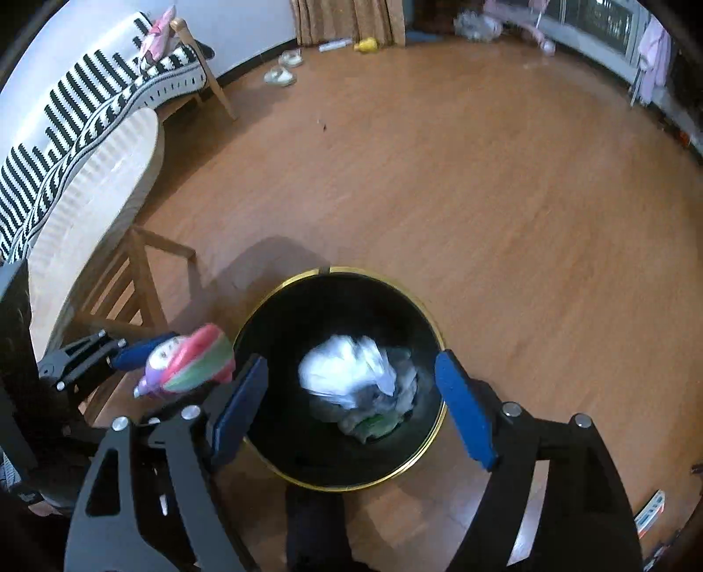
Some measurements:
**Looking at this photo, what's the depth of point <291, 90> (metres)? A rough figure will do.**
about 1.02 m

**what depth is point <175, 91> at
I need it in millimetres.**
about 661 mm

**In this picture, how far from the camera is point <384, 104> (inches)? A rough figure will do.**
about 33 in

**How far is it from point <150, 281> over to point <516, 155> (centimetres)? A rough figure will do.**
about 102 cm

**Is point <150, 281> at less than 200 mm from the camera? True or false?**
false

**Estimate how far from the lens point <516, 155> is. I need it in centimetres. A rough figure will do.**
about 64 cm

